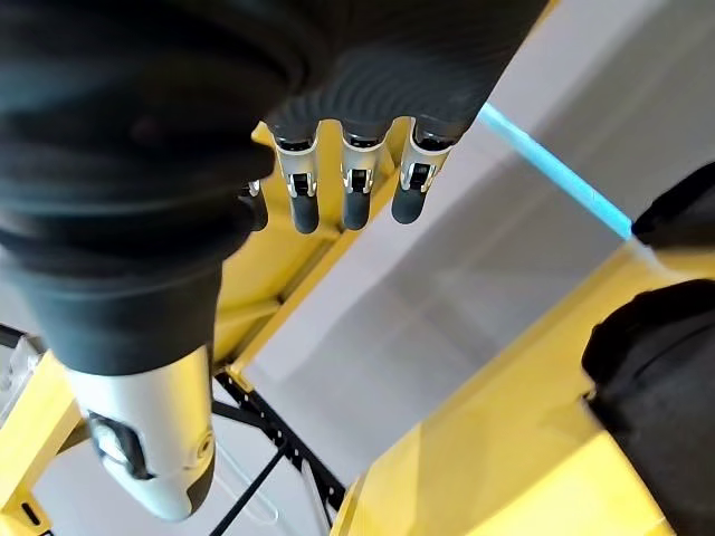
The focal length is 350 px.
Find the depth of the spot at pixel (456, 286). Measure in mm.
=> 879 millimetres
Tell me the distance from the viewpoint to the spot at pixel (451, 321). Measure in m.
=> 0.890 metres
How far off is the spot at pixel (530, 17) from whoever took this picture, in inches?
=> 2.7 inches
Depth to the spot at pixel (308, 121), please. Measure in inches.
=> 4.1 inches
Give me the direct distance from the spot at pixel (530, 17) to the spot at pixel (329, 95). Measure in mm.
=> 43 millimetres
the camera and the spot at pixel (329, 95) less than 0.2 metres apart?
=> yes
